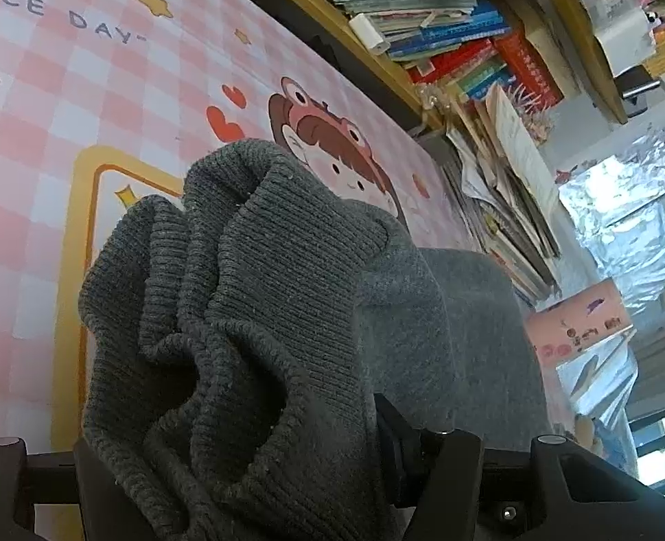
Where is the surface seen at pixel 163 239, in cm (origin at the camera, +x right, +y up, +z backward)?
(-3.5, 0.7, -10.2)

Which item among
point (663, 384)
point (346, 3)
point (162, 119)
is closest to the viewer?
point (162, 119)

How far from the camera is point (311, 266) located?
0.112 m

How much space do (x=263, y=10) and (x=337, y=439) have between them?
0.582 metres

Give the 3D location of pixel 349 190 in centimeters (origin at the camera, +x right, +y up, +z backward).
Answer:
(1.6, 7.0, -45.1)

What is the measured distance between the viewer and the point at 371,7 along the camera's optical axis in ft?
2.088

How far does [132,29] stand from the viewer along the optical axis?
30.1cm

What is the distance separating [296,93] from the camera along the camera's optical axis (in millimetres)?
470

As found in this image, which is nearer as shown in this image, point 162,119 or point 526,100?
point 162,119

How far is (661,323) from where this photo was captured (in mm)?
2923

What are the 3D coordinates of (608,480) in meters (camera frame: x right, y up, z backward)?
(0.051, -0.037, -0.078)

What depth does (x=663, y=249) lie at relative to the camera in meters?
2.016

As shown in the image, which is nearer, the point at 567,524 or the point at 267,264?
the point at 567,524

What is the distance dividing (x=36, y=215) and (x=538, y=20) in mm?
792

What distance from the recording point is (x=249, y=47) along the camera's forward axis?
1.439ft

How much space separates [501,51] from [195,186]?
2.623 ft

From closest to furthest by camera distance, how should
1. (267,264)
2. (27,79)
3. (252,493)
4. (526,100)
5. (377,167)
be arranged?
1. (252,493)
2. (267,264)
3. (27,79)
4. (377,167)
5. (526,100)

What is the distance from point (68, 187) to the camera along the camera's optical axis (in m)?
0.203

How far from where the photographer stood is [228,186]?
0.107m

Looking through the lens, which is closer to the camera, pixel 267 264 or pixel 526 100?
pixel 267 264

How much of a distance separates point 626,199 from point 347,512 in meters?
1.862

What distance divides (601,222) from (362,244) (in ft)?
6.116

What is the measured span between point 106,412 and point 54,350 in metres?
0.092
